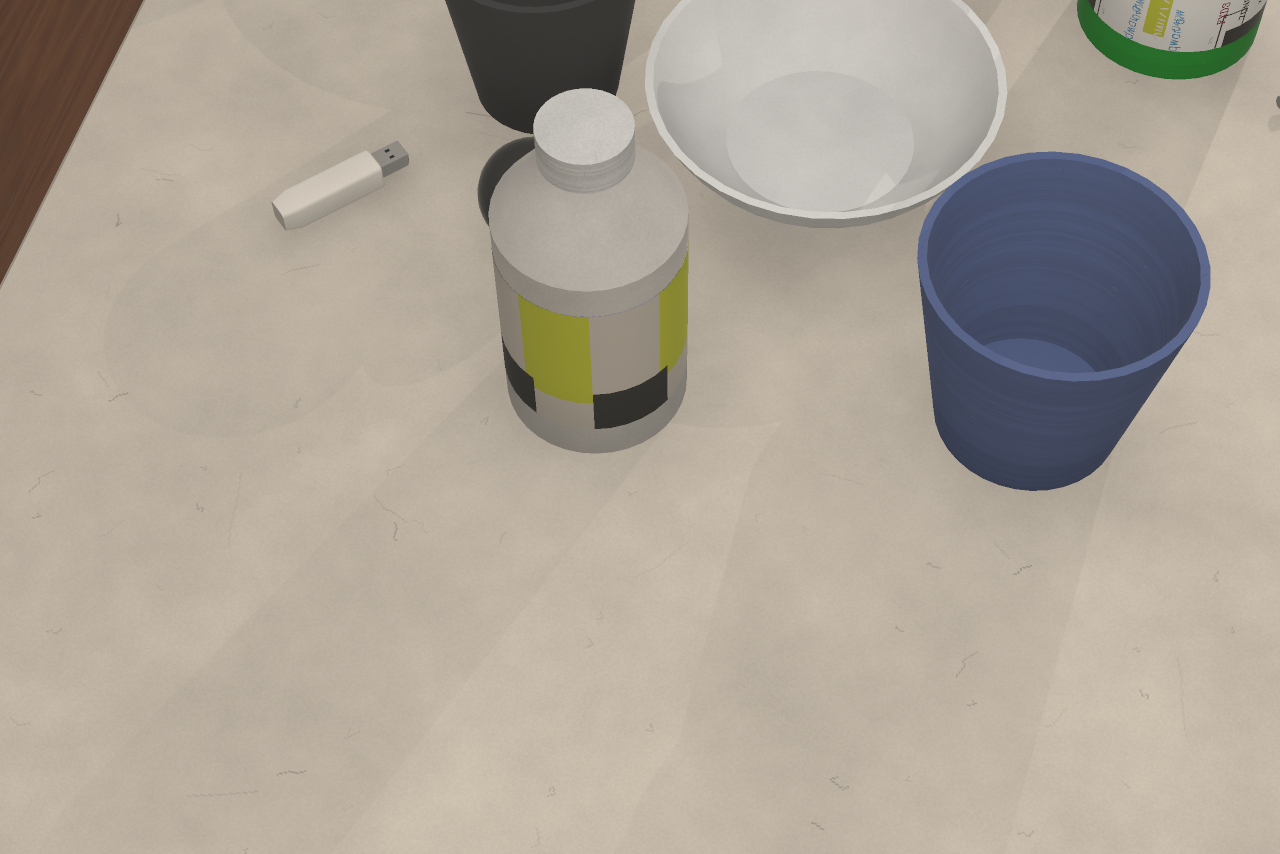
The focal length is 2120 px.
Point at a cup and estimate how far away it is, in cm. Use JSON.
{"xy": [1052, 304], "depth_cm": 72.1}
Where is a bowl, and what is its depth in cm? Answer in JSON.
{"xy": [826, 102], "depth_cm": 79.6}
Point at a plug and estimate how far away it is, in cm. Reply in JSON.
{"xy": [337, 186], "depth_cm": 76.7}
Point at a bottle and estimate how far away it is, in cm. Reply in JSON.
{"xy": [591, 278], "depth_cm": 63.9}
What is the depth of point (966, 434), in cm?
68.8
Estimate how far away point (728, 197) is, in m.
0.733
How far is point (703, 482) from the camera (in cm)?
70.8
